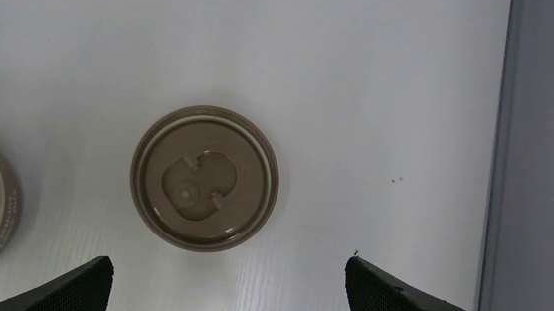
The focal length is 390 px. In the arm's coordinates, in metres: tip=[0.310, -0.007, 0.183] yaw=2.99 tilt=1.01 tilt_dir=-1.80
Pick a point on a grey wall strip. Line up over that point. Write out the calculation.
Grey wall strip: pixel (520, 149)
Going straight down, the gripper lands at: (199, 264)
Error right in the image ≈ 0.300 m
Error up in the image ≈ 0.110 m
Image right, in the arm's axes = (cos(yaw), sin(yaw)) = (cos(2.99), sin(2.99)) = (-0.989, 0.151)
Image up, in the arm's axes = (-sin(yaw), cos(yaw)) = (-0.151, -0.989)
Move = error right × image right + error up × image up = 0.300 × (-0.989, 0.151) + 0.110 × (-0.151, -0.989) = (-0.313, -0.063) m
New position = tip + move = (0.310, -0.007) + (-0.313, -0.063) = (-0.003, -0.070) m
Length of the move = √((-0.313)² + (-0.063)²) = 0.319 m
Lined up before moving (within 0.02 m)? 0.319 ≥ 0.02, so no
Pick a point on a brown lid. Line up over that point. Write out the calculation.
Brown lid: pixel (204, 178)
Going straight down, the gripper lands at: (199, 264)
Error right in the image ≈ 0.002 m
Error up in the image ≈ 0.069 m
Image right, in the arm's axes = (cos(yaw), sin(yaw)) = (cos(2.99), sin(2.99)) = (-0.989, 0.151)
Image up, in the arm's axes = (-sin(yaw), cos(yaw)) = (-0.151, -0.989)
Move = error right × image right + error up × image up = 0.002 × (-0.989, 0.151) + 0.069 × (-0.151, -0.989) = (-0.012, -0.068) m
New position = tip + move = (0.310, -0.007) + (-0.012, -0.068) = (0.298, -0.075) m
Length of the move = √((-0.012)² + (-0.068)²) = 0.069 m
Lined up before moving (within 0.02 m)? 0.069 ≥ 0.02, so no
